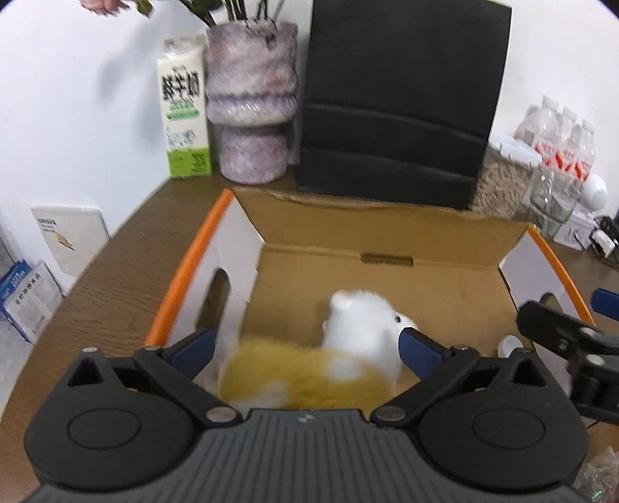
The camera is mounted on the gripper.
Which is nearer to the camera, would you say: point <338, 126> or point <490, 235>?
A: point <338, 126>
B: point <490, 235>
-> B
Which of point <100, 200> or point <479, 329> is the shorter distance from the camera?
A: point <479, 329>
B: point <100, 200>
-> A
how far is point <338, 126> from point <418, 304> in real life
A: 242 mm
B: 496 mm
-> A
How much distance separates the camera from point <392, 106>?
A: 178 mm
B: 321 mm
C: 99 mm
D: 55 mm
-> B
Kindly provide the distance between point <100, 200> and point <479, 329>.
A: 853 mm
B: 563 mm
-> A
